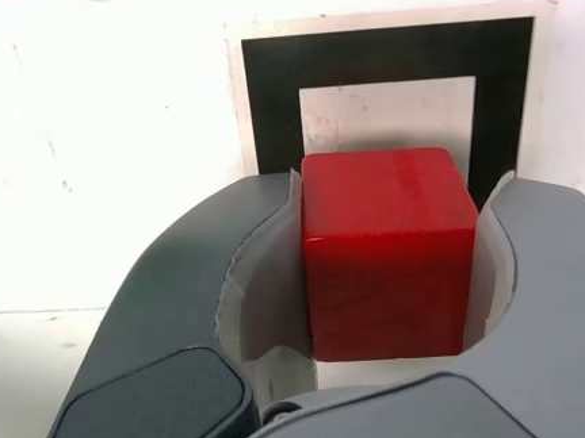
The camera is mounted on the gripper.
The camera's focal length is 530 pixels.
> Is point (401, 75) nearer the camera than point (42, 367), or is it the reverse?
Point (401, 75)
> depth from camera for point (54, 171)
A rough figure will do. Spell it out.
Eight inches
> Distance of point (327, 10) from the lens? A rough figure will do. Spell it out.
Seven inches
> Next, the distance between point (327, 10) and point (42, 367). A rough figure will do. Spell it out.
Eight inches
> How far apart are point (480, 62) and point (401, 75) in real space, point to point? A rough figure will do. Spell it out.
One inch
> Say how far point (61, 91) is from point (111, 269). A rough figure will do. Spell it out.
Three inches
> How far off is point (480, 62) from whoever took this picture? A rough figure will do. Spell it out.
Seven inches
